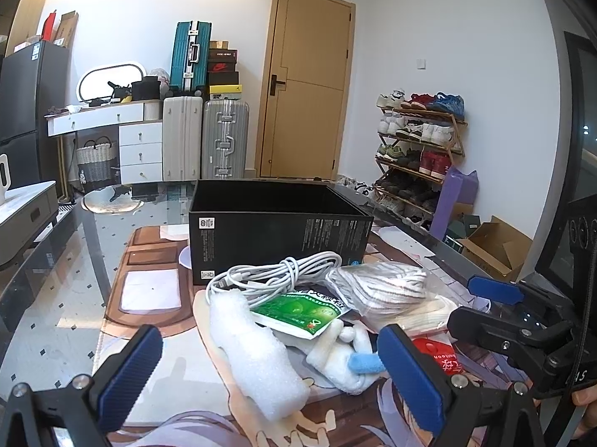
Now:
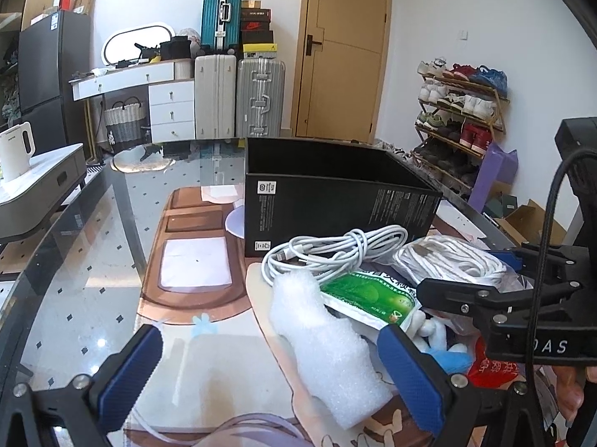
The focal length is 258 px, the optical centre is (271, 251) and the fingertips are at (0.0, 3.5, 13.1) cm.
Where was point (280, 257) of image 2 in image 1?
[221, 285]
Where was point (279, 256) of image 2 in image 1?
[221, 283]
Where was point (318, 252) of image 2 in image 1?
[255, 279]
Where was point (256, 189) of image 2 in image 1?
[198, 224]
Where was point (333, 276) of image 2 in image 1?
[268, 299]
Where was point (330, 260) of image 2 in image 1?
[265, 286]
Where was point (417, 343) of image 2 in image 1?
[339, 347]
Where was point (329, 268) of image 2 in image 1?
[264, 293]
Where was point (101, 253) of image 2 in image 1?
[72, 291]
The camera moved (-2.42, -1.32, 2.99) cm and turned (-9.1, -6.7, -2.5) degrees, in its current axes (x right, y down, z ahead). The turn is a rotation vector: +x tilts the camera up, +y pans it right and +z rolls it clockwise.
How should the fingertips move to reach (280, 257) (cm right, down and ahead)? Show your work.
Match in image 1: (221, 285)
Lens distortion: small
Without the rotation = (221, 285) rotated by (9.1, 6.7, 2.5) degrees = (252, 242)
Parallax in x = 252 - 280 = -28 px
Pixels from centre = 252 - 271 = -19 px
Depth = (focal length * move right - pixels from centre * move ahead) / parallax = (258 * (-2.42) - (-19) * 2.99) / (-28) = (-624.36 - (-56.81)) / (-28) = -567.55 / (-28) = 20.3 cm
Right of the camera = (x - centre x) * depth / focal length = (280 - 271) * 20.3 / 258 = 0.7 cm
Down from the camera = (y - centre y) * depth / focal length = (257 - 251) * 20.3 / 258 = 0.5 cm
From the fingertips = (right, down, depth) - fingertips = (0.7, 0.5, 20.3) - (0.0, 3.5, 13.1) = (0.7, -3.0, 7.2) cm
Would closing now pinch that exact spot? no
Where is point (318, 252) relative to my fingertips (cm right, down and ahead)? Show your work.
Match in image 1: (255, 279)
Lens distortion: small
Without the rotation = (255, 279) rotated by (9.1, 6.7, 2.5) degrees = (285, 238)
Parallax in x = 285 - 318 = -33 px
Pixels from centre = 285 - 271 = 14 px
Depth = (focal length * move right - pixels from centre * move ahead) / parallax = (258 * (-2.42) - 14 * 2.99) / (-33) = (-624.36 - 41.86) / (-33) = -666.22 / (-33) = 20.2 cm
Right of the camera = (x - centre x) * depth / focal length = (318 - 271) * 20.2 / 258 = 3.7 cm
Down from the camera = (y - centre y) * depth / focal length = (252 - 251) * 20.2 / 258 = 0.1 cm
From the fingertips = (right, down, depth) - fingertips = (3.7, 0.1, 20.2) - (0.0, 3.5, 13.1) = (3.7, -3.4, 7.1) cm
Would closing now pinch that exact spot? no
